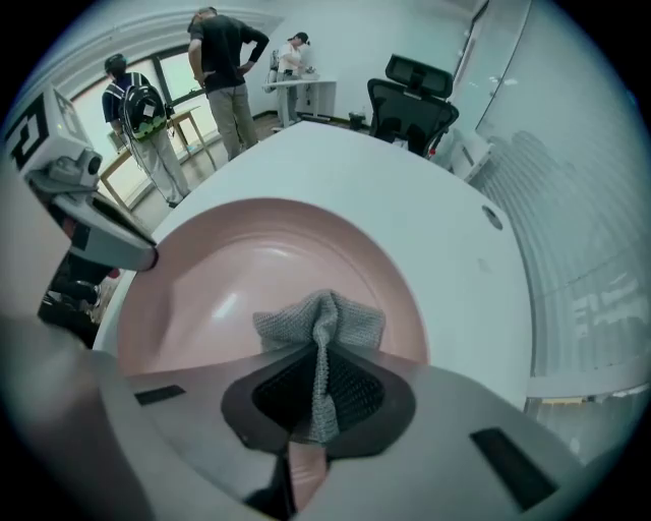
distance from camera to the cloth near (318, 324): 0.11 m
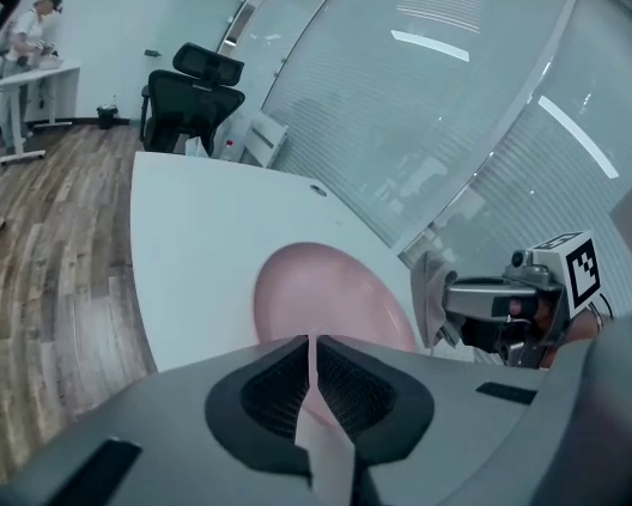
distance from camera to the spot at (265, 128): 0.83 m
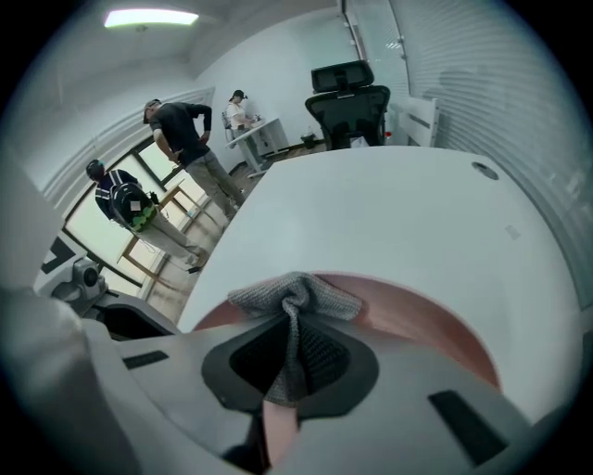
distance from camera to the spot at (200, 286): 0.18 m
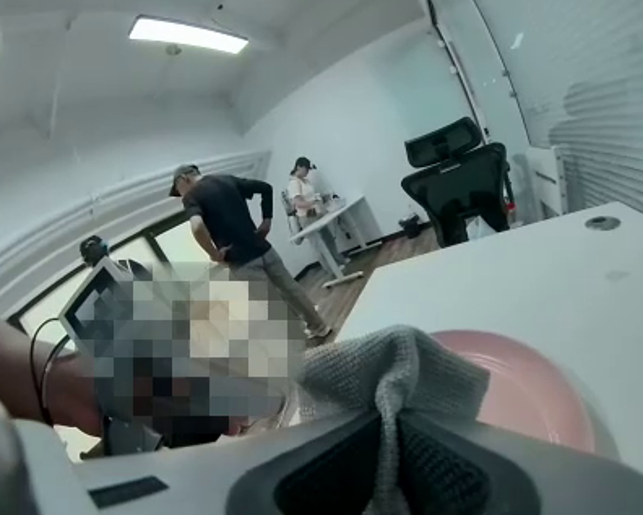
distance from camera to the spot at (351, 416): 0.09 m
